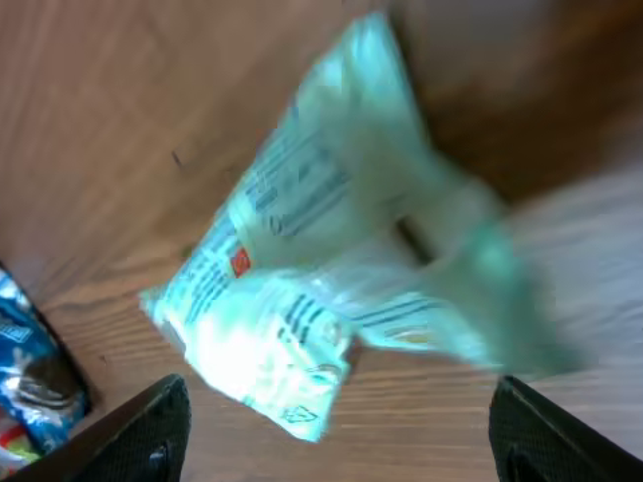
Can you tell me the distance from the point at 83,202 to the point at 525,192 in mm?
176

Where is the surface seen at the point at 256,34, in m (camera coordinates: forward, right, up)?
(0.114, -0.017, 0.054)

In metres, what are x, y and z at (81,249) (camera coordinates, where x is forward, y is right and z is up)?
(0.215, -0.117, -0.004)

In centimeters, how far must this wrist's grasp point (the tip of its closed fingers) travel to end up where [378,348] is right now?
7.1

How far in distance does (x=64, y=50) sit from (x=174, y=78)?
0.045m

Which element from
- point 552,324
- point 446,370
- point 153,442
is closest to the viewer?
point 153,442

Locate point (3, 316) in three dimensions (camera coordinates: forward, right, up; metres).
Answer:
(0.266, -0.191, -0.046)

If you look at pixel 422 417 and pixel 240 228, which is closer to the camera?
pixel 240 228

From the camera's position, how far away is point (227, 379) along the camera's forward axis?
119mm

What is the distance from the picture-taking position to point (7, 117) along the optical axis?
18.0 centimetres

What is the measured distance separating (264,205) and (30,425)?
286 mm

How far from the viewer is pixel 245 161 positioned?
14.0 centimetres

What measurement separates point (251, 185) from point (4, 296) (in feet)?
0.812

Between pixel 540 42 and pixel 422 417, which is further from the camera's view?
pixel 422 417

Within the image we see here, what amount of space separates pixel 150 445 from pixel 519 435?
6.7 centimetres

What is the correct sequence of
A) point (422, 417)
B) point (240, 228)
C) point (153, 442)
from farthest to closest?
point (422, 417), point (240, 228), point (153, 442)

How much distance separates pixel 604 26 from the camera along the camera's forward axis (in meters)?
0.082

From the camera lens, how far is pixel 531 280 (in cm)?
11.9

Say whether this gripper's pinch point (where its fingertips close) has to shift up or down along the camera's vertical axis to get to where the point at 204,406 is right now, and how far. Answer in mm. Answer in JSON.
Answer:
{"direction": "down", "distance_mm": 63}

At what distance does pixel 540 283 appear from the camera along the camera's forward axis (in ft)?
0.389

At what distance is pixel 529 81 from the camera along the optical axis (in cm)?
9.2

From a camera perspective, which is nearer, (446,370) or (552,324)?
(552,324)

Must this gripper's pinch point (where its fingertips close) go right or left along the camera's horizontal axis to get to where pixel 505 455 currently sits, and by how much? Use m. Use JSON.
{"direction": "right", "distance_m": 0.033}

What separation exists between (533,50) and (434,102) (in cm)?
2.4

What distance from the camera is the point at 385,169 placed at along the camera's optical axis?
95 mm

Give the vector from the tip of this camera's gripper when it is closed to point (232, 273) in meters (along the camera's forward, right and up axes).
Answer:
(0.007, -0.024, 0.027)

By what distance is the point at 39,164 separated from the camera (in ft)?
0.620
